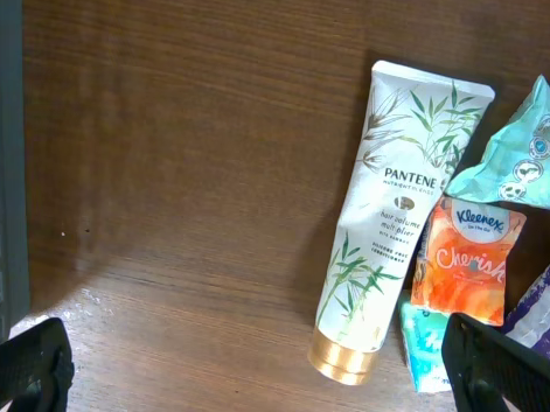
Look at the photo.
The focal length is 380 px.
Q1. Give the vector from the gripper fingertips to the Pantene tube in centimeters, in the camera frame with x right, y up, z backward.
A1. [10.4, 9.3, -13.9]

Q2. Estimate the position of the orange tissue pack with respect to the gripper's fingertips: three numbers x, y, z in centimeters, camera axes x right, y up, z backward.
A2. [13.7, 1.5, -14.5]

